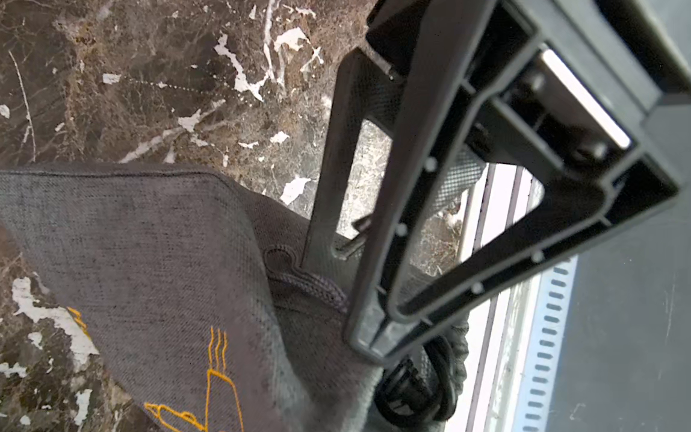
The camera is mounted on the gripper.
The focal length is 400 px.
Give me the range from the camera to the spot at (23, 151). around 247 mm
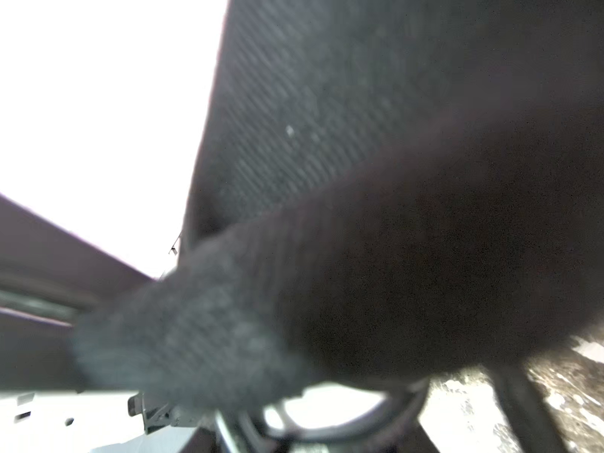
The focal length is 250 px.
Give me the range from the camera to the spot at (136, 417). around 199 mm
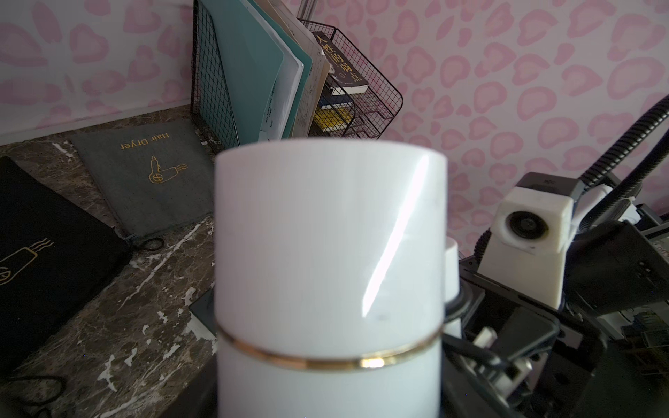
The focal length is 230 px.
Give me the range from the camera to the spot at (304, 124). around 508 mm
